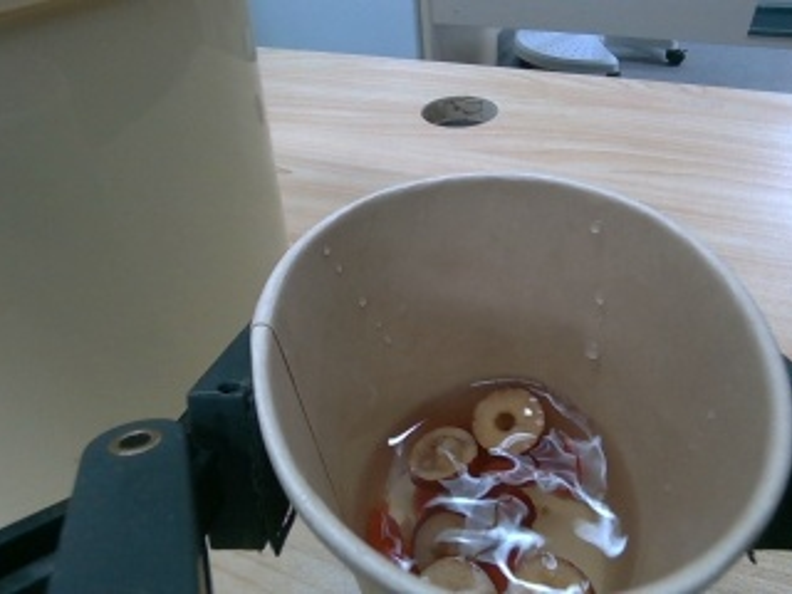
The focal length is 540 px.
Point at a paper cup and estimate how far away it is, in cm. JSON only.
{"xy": [478, 278], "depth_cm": 11.8}
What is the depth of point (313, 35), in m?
1.587
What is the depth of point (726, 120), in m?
0.324
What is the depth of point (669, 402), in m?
0.093
